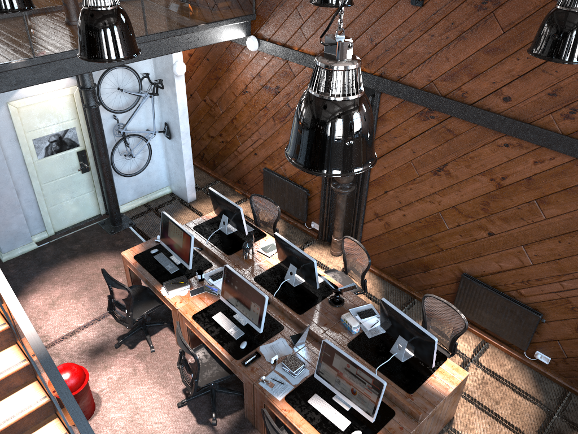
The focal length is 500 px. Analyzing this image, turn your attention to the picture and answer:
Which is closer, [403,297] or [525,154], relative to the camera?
[525,154]

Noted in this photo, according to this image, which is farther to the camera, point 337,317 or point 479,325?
point 479,325

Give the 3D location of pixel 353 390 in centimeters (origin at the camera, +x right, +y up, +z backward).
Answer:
(59, -159, -460)

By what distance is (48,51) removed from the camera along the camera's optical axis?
543cm

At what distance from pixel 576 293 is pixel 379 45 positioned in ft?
11.6

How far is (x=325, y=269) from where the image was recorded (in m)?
7.54

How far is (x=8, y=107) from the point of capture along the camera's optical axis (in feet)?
22.2

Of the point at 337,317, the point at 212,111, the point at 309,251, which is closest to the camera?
the point at 337,317

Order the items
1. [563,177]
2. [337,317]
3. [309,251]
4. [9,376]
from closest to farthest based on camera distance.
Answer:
[9,376], [563,177], [337,317], [309,251]

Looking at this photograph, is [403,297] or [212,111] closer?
[403,297]

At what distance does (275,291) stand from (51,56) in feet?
11.9

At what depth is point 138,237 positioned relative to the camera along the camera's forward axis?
8057 mm

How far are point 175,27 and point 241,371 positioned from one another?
431 centimetres

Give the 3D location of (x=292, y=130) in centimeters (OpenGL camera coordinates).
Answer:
(1, 41, -237)

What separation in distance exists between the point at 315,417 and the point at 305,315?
1.31 m

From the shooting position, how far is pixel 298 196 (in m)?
8.02

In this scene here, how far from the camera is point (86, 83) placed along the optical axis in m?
6.89

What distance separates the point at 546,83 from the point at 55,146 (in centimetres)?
655

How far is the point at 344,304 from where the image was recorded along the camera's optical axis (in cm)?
590

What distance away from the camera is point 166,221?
6364mm

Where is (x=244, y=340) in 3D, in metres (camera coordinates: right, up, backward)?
(-0.48, -1.33, -5.40)

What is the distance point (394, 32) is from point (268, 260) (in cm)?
316

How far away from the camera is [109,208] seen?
808cm
